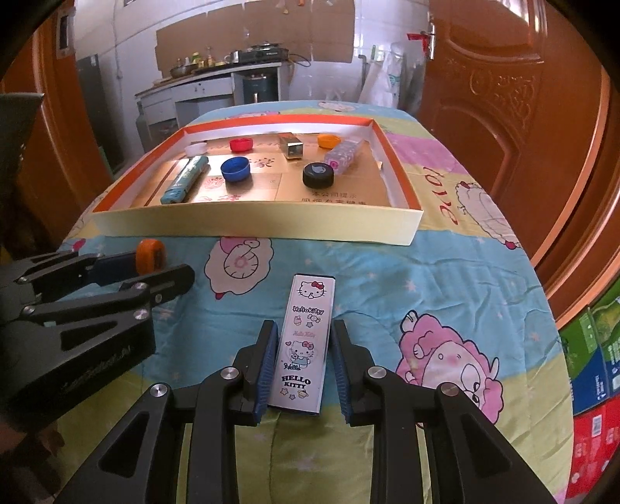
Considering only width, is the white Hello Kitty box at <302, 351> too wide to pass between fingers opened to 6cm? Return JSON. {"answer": false}
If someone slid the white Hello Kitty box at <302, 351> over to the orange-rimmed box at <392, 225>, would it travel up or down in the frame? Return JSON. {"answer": "up"}
